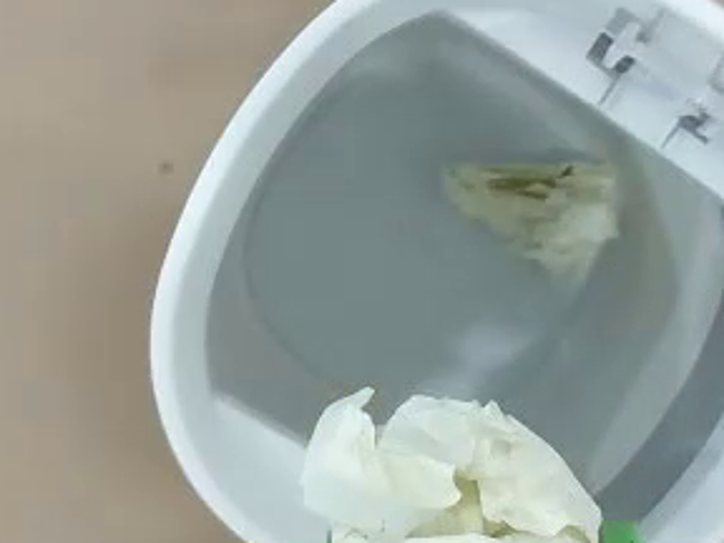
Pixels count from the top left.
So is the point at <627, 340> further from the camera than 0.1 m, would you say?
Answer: yep
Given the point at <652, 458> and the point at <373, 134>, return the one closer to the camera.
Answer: the point at <652, 458>
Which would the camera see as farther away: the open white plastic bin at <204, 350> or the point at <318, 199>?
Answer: the point at <318, 199>
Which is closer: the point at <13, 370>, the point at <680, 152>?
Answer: the point at <680, 152>
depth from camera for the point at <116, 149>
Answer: 0.296 m
